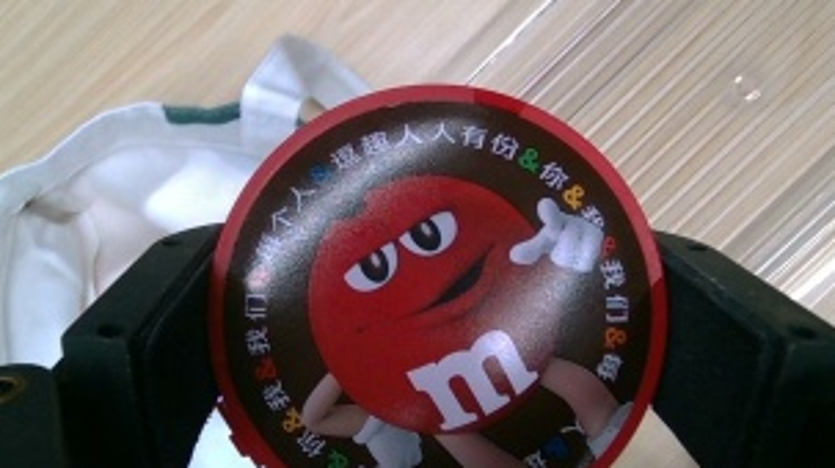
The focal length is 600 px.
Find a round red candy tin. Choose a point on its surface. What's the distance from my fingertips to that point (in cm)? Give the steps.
Where the fingertips would meet: at (442, 278), depth ≈ 11.2 cm
Round red candy tin: at (439, 284), depth ≈ 7.3 cm
Forward = object depth - fingertip depth = 7.3 - 11.2 = -3.9 cm
Right of the fingertips ≈ -0.4 cm
Down from the fingertips ≈ 0.0 cm
Total distance = sqrt(forward^2 + right^2 + down^2) = sqrt((-3.9)^2 + (-0.4)^2 + 0.0^2) = 3.9 cm
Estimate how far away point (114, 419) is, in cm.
6.7
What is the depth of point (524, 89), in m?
0.301
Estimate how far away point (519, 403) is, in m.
0.074
